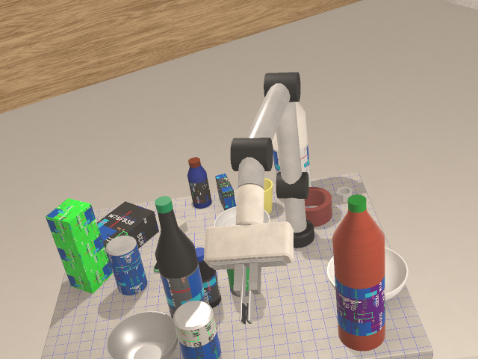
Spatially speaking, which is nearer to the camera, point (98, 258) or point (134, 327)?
point (134, 327)

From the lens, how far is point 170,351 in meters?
1.141

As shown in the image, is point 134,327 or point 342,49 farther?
point 342,49

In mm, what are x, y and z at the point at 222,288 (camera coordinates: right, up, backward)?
(-36, -235, -1338)

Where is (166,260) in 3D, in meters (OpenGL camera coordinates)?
(-0.133, -0.149, -1.137)

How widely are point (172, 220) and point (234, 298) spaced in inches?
11.08

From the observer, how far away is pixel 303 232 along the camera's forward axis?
4.614ft

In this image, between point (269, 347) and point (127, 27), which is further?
point (127, 27)

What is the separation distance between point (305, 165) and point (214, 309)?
436mm

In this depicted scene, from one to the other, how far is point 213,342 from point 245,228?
26.5 centimetres

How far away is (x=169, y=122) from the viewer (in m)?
4.006

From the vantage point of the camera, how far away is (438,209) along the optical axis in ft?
9.429

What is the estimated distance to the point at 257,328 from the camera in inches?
48.28

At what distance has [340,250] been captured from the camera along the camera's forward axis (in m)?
1.037

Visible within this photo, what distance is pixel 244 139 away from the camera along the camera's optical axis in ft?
3.565

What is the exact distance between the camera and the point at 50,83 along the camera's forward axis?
179.57 inches

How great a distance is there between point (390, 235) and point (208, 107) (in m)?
1.777
